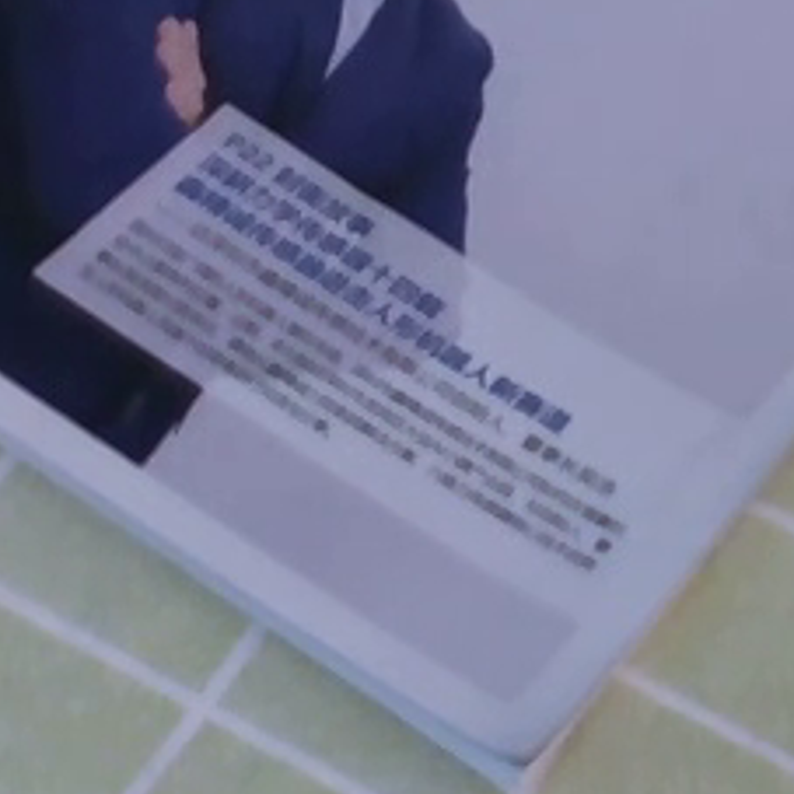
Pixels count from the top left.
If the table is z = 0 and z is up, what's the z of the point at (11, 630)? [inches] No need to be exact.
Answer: The point at (11, 630) is 0 inches above the table.
